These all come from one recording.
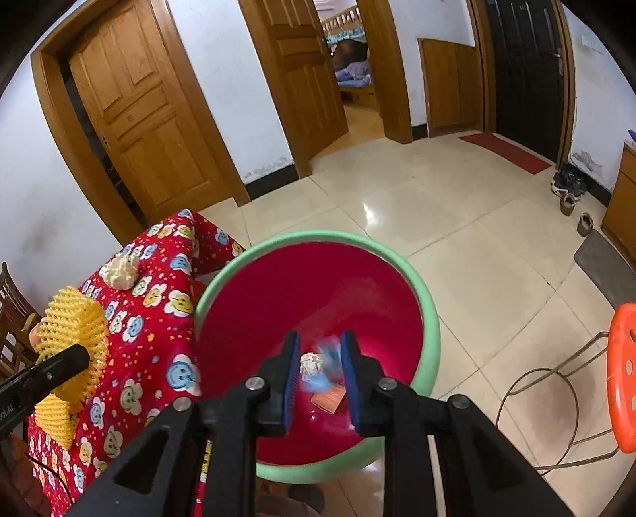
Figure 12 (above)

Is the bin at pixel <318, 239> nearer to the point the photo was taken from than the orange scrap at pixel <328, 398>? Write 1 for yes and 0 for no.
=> 1
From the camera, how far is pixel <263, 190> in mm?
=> Around 1506 millimeters
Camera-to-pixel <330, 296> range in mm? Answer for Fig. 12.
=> Around 318 millimeters
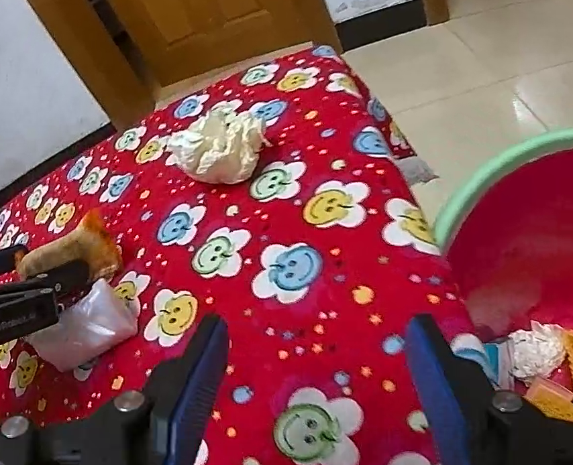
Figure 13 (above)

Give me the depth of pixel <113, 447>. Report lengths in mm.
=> Around 64 millimeters
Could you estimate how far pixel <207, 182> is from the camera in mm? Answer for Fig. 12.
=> Around 1506 millimeters
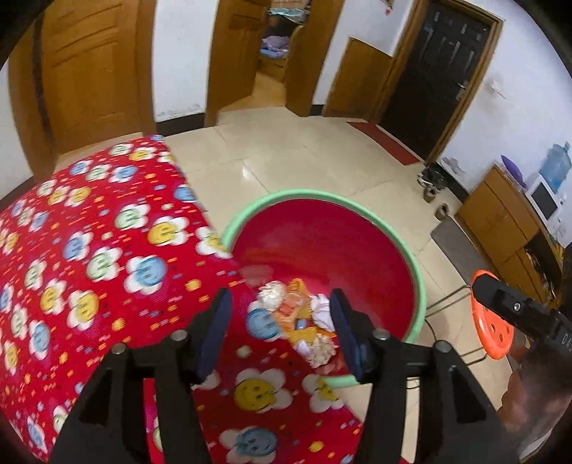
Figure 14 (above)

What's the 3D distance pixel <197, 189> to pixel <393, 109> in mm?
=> Around 2300 millimeters
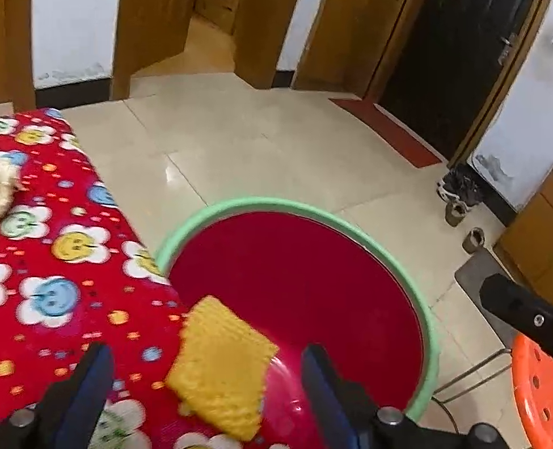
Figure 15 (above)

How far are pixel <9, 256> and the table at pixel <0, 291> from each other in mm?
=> Around 30 millimeters
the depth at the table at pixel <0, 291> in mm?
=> Around 159 millimeters
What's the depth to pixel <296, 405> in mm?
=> Around 429 millimeters
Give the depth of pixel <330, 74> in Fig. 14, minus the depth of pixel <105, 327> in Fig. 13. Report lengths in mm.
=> 1307 millimeters
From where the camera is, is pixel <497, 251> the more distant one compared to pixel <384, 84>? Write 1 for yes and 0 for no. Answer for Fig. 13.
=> 0
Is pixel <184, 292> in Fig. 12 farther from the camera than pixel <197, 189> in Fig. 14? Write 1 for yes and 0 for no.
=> 0
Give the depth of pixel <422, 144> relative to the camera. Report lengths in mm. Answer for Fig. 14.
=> Around 1861 millimeters
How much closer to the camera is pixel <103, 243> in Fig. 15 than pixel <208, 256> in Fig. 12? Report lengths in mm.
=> 235 millimeters
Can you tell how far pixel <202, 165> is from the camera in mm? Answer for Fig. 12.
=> Around 1410 millimeters
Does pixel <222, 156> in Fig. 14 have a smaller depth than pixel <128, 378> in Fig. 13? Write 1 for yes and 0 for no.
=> 0
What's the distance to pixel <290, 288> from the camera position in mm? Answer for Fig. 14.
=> Around 439 millimeters
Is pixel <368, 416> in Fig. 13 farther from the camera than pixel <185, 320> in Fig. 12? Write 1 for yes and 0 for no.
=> 0
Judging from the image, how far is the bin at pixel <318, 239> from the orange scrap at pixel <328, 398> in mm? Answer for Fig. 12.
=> Around 232 millimeters
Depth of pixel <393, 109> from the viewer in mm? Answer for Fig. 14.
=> Around 1981 millimeters
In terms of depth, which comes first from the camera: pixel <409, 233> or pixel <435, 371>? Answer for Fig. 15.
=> Pixel <435, 371>
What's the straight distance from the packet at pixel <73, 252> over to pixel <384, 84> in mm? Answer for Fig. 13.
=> Around 1188 millimeters
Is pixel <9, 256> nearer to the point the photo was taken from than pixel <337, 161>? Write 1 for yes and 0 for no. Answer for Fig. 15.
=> 1
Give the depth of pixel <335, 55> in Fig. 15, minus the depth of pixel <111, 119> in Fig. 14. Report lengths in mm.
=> 1123 millimeters
